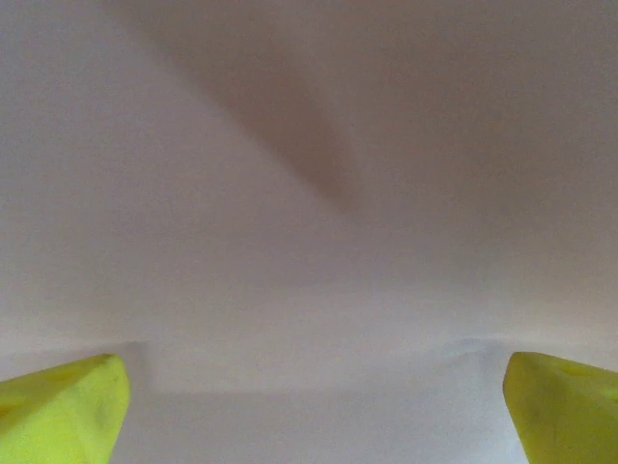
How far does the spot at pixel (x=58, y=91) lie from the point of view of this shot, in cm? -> 8.1 cm
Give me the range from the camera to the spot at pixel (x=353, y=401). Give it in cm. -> 11.8 cm
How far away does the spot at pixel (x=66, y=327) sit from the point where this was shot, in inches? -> 4.2 in
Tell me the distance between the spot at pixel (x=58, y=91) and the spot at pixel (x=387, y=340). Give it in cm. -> 10.2 cm
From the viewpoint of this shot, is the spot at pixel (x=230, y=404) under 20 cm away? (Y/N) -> Y
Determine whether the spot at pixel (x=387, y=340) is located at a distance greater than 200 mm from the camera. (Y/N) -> N
